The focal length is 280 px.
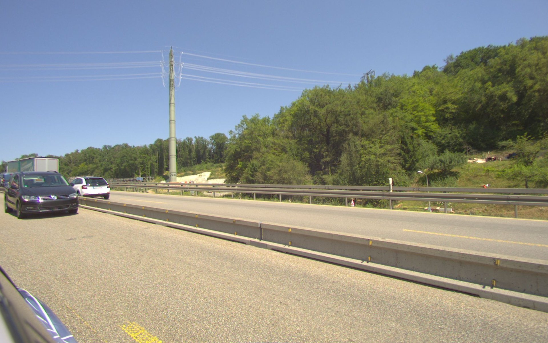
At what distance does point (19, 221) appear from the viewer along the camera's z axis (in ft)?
31.5

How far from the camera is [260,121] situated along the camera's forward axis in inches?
3047

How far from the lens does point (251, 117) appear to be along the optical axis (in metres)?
77.2

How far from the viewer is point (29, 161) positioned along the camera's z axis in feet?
123

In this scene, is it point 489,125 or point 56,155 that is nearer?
point 56,155

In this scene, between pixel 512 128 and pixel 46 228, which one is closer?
pixel 46 228

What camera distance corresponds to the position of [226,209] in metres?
12.1

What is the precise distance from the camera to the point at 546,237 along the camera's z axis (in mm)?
6273

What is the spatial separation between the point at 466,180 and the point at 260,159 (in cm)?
4244

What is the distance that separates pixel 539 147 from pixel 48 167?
224ft

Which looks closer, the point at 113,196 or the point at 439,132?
the point at 113,196

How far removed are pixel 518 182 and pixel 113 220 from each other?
47.2 m

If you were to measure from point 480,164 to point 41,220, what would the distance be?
198 feet

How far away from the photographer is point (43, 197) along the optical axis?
11103mm

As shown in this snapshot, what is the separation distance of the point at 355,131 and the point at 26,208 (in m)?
55.5

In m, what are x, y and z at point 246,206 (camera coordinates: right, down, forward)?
(-1.08, 1.63, 13.29)

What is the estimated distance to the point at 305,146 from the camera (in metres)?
72.3

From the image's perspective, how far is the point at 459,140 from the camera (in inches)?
2286

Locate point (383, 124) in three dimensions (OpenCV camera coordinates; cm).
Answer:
(2008, -796, 5029)

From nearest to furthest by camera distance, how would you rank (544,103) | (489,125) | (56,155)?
(56,155), (544,103), (489,125)

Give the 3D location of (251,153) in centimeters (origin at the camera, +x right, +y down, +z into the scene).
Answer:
(-491, -453, 7679)

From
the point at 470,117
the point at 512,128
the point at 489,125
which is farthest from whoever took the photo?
the point at 470,117

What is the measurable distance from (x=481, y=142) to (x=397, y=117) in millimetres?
16239
